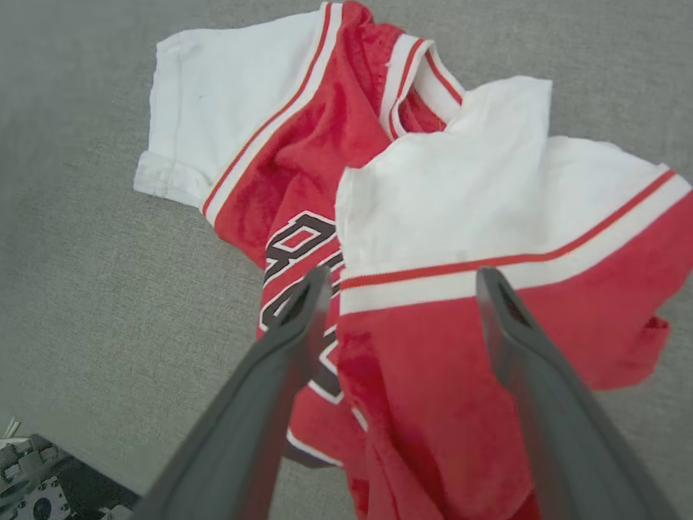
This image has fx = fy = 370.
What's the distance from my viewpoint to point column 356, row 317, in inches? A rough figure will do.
6 inches
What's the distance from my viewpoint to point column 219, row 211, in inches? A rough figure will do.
8 inches
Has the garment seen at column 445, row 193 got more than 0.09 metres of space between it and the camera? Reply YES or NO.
YES
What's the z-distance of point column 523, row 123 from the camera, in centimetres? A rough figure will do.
17 centimetres
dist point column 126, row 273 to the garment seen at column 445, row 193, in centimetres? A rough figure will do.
19 centimetres
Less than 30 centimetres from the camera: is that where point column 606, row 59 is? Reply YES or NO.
YES
